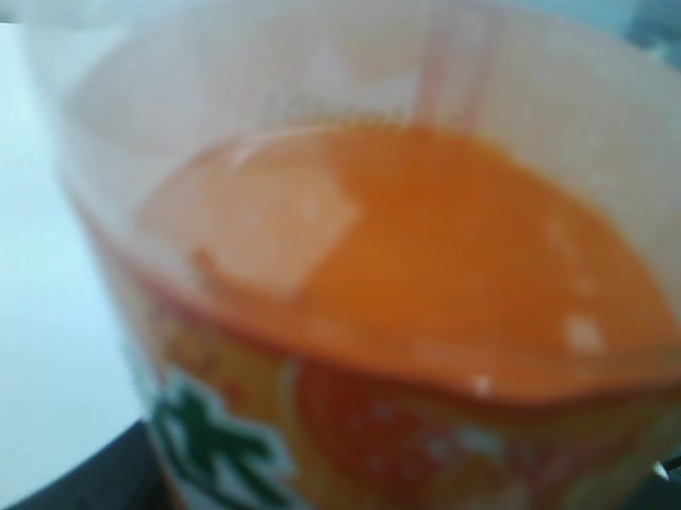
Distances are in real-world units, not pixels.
Give me the direct distance from the spot at column 63, row 315 to the spot at column 88, row 426. ~0.060 m
Is the spot at column 95, row 375 out past 0.3 m from the camera? (Y/N) N.
Range to the spot at column 9, row 190? Somewhere near 0.294 m.
depth of the spot at column 92, row 338 Somewhere near 0.216 m.
Checking: how far is the spot at column 63, row 315 from my camera right now? Roughly 0.225 m from the viewpoint.
How far from the camera would you say the spot at column 110, row 353 is? Roughly 0.211 m from the viewpoint.
